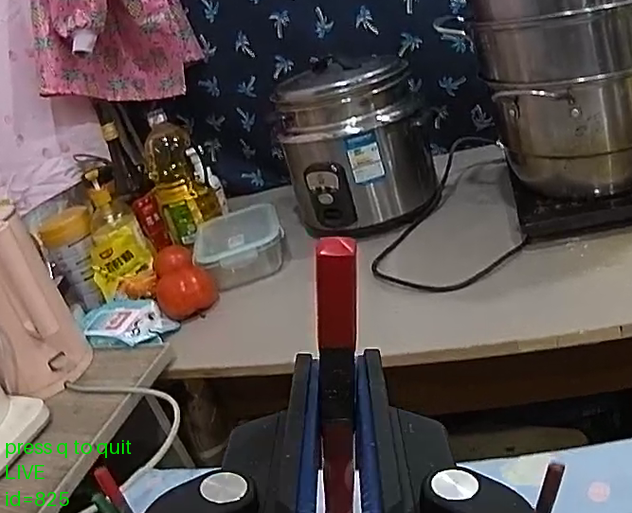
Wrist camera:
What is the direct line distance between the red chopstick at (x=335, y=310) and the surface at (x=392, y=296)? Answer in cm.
66.8
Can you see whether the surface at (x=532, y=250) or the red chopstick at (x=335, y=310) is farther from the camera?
surface at (x=532, y=250)
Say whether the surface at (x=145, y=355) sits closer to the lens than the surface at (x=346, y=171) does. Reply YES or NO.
YES
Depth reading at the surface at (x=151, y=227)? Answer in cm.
105.3
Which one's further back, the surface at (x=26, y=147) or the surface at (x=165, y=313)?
surface at (x=26, y=147)
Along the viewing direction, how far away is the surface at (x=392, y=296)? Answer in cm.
76.7
